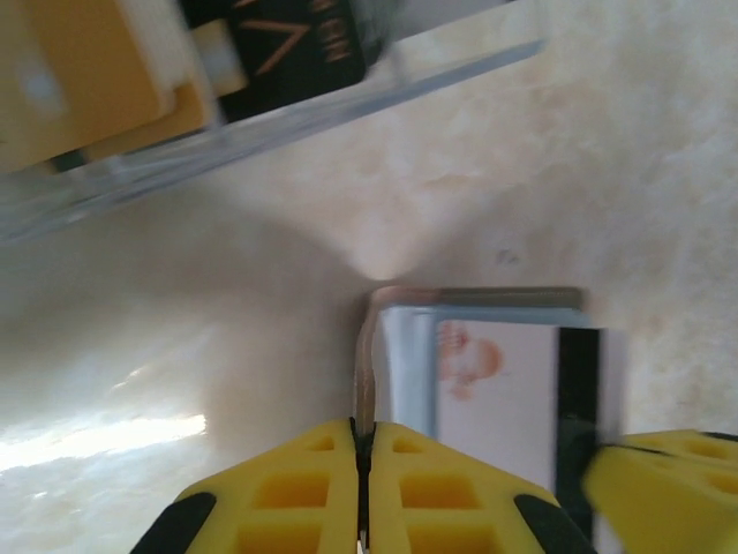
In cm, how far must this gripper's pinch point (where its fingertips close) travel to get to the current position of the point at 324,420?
6.7

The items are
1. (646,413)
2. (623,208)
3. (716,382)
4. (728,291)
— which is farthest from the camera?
(716,382)

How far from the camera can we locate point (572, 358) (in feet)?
0.425

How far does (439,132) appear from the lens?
162mm

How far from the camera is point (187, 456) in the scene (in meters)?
0.132

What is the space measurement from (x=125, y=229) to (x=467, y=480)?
96 millimetres

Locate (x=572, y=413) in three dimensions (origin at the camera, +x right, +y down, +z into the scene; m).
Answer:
(0.061, 0.038, 0.131)

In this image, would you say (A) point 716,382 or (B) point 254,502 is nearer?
(B) point 254,502

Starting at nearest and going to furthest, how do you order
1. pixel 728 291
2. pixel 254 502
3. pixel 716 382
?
pixel 254 502, pixel 728 291, pixel 716 382

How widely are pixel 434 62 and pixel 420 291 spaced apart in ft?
0.264

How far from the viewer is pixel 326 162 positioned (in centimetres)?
13.9

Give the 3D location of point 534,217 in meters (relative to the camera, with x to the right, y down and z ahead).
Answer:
(0.078, -0.028, 0.203)

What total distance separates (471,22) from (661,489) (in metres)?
0.157

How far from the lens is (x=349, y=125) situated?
0.141 metres

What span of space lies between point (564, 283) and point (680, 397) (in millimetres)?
215

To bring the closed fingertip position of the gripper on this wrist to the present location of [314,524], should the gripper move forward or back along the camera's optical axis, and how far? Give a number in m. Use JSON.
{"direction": "back", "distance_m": 0.036}

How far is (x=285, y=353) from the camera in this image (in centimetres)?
14.4

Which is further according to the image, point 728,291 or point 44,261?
point 728,291

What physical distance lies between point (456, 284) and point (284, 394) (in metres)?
0.080

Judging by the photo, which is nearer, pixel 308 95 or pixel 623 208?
pixel 308 95

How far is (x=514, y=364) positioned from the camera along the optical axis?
0.137 m

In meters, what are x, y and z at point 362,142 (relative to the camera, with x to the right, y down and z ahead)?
(0.000, -0.044, 0.145)

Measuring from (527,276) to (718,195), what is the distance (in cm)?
21.8

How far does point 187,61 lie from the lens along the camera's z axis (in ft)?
0.206

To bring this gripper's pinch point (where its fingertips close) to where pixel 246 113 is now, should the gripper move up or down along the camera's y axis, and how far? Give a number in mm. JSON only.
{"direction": "up", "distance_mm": 63}

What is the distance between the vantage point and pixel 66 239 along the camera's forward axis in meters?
0.105

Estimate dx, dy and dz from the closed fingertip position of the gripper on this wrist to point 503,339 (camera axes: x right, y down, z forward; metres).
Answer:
(0.043, -0.016, 0.045)
